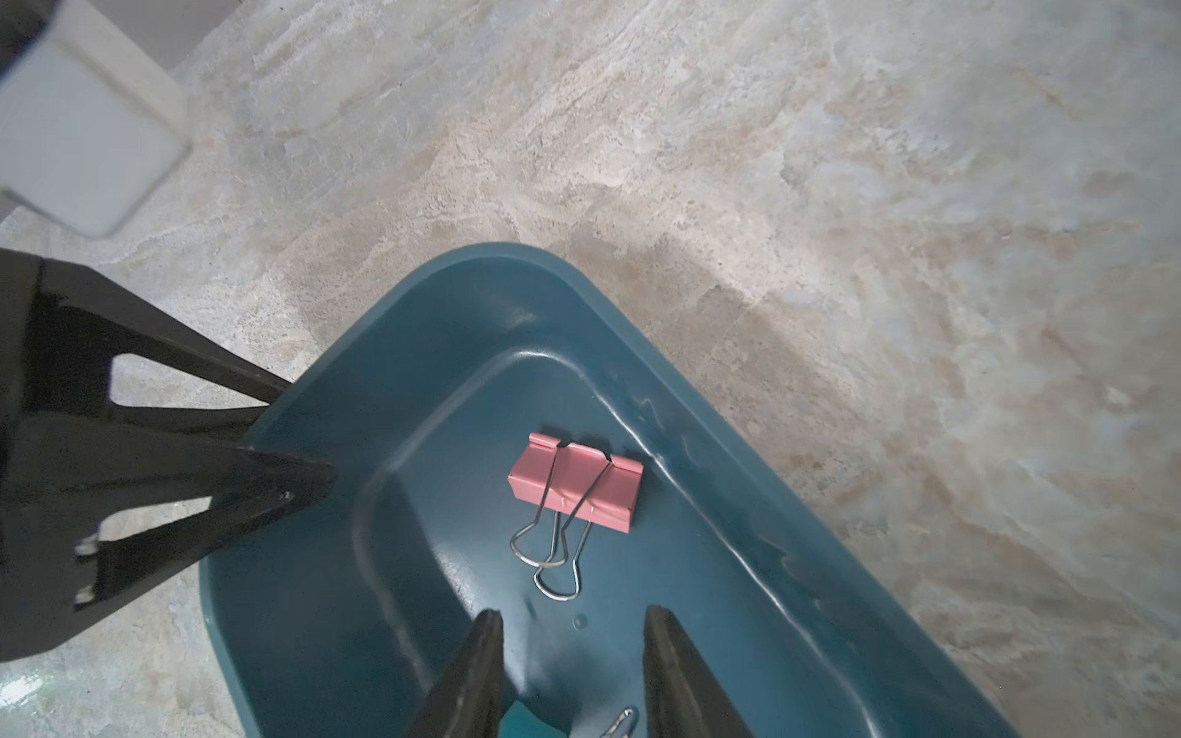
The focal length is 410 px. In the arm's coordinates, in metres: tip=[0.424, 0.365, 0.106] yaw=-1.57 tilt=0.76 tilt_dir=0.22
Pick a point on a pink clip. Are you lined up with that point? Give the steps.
Pink clip: pixel (609, 508)
Where the gripper would land if it went straight down: (614, 580)
Offset right in the image ~ 0.001 m
Offset up in the image ~ 0.026 m
Image right, in the arm's axes = (cos(yaw), sin(yaw)) = (cos(-1.57), sin(-1.57)) = (0.001, -1.000)
Image up, in the arm's axes = (-sin(yaw), cos(yaw)) = (1.000, 0.001)
Move = offset right * image right + offset up * image up = 0.001 * (0.001, -1.000) + 0.026 * (1.000, 0.001) = (0.026, -0.001) m
New position = tip + move = (0.424, 0.365) + (0.026, -0.001) = (0.450, 0.364) m
Length of the move = sqrt(0.026**2 + (-0.001)**2) = 0.026 m
Lined up (within 0.02 m)? 0.026 >= 0.02, so no
